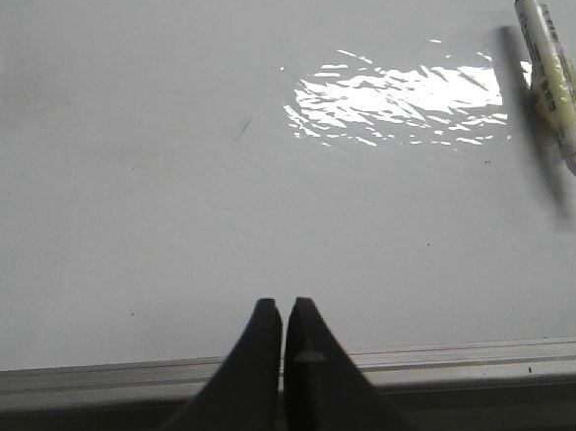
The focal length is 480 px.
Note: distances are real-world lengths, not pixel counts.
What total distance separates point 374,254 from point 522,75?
147 mm

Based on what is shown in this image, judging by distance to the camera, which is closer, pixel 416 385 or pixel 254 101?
pixel 416 385

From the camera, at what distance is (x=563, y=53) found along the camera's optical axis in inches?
10.83

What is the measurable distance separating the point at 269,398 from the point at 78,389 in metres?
0.165

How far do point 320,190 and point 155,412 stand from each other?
0.426 feet

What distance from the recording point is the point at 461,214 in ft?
0.833

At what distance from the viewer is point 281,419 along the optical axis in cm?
10.4

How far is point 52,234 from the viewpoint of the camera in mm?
245

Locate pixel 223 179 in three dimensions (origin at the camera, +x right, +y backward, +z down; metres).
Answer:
(-0.034, -0.254, -0.019)

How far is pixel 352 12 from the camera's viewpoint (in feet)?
0.965

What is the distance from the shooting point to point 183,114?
0.864ft

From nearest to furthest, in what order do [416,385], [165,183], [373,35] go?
[416,385]
[165,183]
[373,35]

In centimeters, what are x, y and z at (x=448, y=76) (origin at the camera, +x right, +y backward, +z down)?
(9.5, -28.6, -8.2)

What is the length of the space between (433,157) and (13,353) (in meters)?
0.232

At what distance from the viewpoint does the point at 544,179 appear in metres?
0.262

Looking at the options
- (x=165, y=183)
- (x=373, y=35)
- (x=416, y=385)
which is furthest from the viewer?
(x=373, y=35)

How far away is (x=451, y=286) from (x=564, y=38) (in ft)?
0.581

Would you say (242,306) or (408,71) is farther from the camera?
(408,71)

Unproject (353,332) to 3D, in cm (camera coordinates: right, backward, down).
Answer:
(3.2, -23.7, 5.6)

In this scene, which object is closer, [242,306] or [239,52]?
[242,306]

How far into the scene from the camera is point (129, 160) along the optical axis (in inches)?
10.06

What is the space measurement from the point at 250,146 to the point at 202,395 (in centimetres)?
19.8

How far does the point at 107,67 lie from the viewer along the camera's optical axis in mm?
269
